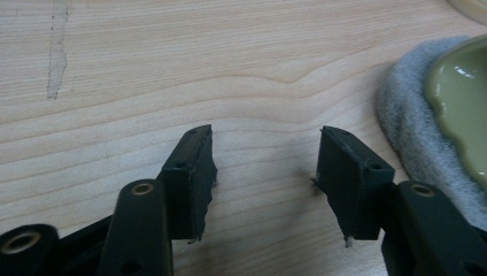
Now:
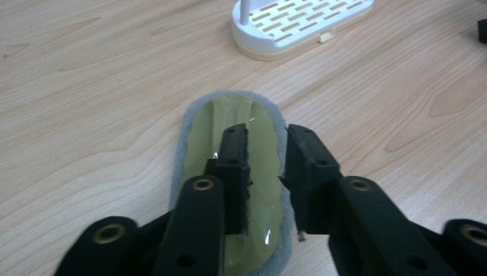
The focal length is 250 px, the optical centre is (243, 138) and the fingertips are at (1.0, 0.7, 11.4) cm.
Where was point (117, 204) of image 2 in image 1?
[272, 154]
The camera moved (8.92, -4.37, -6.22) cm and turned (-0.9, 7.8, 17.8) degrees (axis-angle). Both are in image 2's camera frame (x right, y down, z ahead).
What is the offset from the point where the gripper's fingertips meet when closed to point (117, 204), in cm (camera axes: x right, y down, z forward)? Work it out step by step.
In image 1: (272, 154)
Lens distortion: small
With the camera's turn undone = (272, 154) rotated by (0.9, -7.8, -17.8) degrees = (241, 146)
Shift in x = 241 - 117 = 124 px
Pixels from centre = 241 - 243 = -2 px
Depth = (focal length * move right - pixels from centre * move ahead) / shift = (250 * 8.92 - (-2) * (-6.22)) / 124 = (2230 - 12.44) / 124 = 2217.56 / 124 = 17.9 cm
Right of the camera = (x - centre x) * depth / focal length = (117 - 243) * 17.9 / 250 = -9.0 cm
Down from the camera = (y - centre y) * depth / focal length = (204 - 138) * 17.9 / 250 = 4.7 cm
From the fingertips = (right, down, depth) - fingertips = (-9.0, 4.7, 17.9) - (1.0, 0.7, 11.4) = (-10.0, 4.0, 6.5) cm
Between the fingers? no
